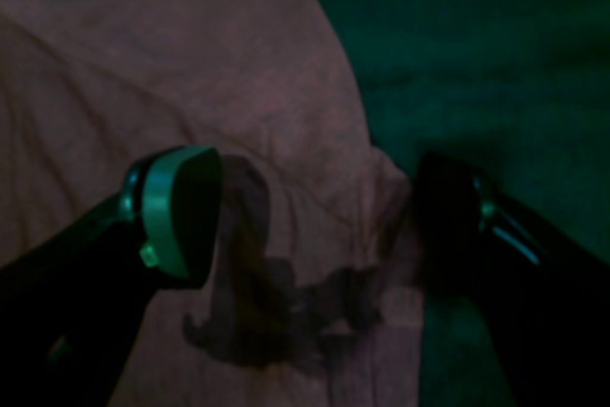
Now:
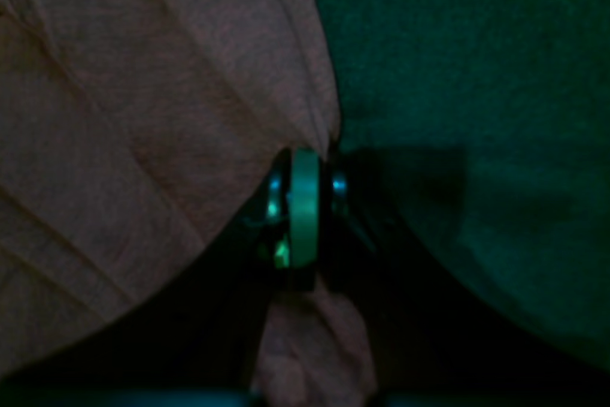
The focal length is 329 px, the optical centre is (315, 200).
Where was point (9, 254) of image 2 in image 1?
out of view
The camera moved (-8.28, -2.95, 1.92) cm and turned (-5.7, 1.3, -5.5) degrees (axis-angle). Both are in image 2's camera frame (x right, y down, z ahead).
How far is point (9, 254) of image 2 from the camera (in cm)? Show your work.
In image 1: out of view, so can't triangulate
Estimated depth ≈ 15.3 cm
